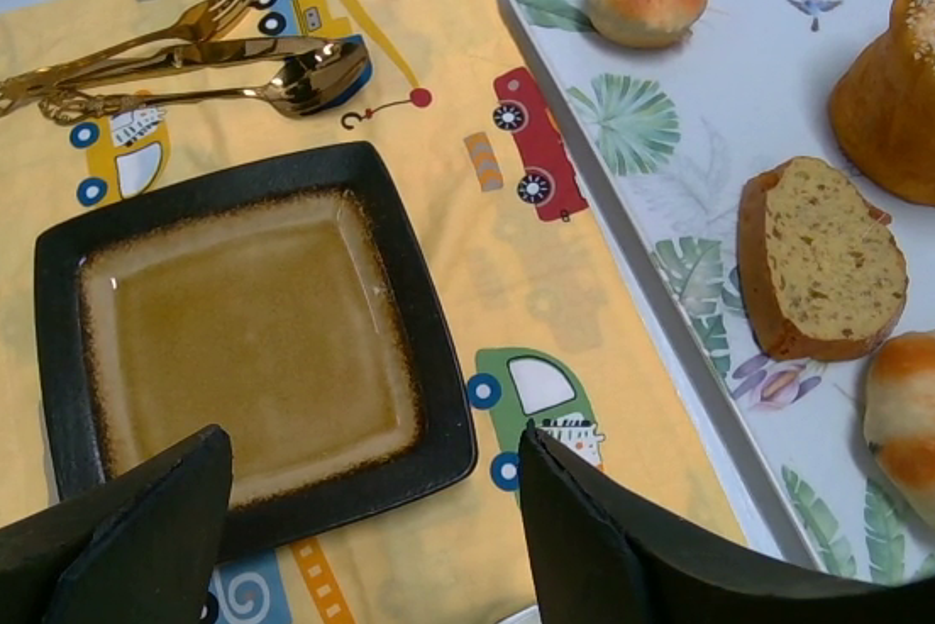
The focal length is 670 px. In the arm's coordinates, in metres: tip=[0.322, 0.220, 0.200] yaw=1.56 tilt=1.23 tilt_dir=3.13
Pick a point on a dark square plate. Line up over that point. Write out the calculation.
Dark square plate: at (437, 460)
Going straight down, the gripper lands at: (392, 532)
Error right in the image ≈ 0.021 m
Error up in the image ≈ 0.030 m
Image right, in the arm's axes = (cos(yaw), sin(yaw)) = (cos(1.56), sin(1.56)) = (0.011, 1.000)
Image up, in the arm's axes = (-sin(yaw), cos(yaw)) = (-1.000, 0.011)
Move = error right · image right + error up · image up = 0.021 · (0.011, 1.000) + 0.030 · (-1.000, 0.011) = (-0.030, 0.021) m
New position = tip + move = (0.322, 0.220) + (-0.030, 0.021) = (0.292, 0.241) m
Distance to move = √((-0.030)² + 0.021²) = 0.037 m
Lined up to begin with (within 0.02 m)? 0.037 ≥ 0.02, so no
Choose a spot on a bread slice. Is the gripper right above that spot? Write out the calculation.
Bread slice: at (825, 282)
Going straight down, the gripper lands at: (392, 532)
Error right in the image ≈ 0.212 m
Error up in the image ≈ 0.115 m
Image right, in the arm's axes = (cos(yaw), sin(yaw)) = (cos(1.56), sin(1.56)) = (0.011, 1.000)
Image up, in the arm's axes = (-sin(yaw), cos(yaw)) = (-1.000, 0.011)
Move = error right · image right + error up · image up = 0.212 · (0.011, 1.000) + 0.115 · (-1.000, 0.011) = (-0.113, 0.213) m
New position = tip + move = (0.322, 0.220) + (-0.113, 0.213) = (0.209, 0.433) m
Distance to move = √((-0.113)² + 0.213²) = 0.241 m
Lined up (within 0.02 m)? 0.241 ≥ 0.02, so no
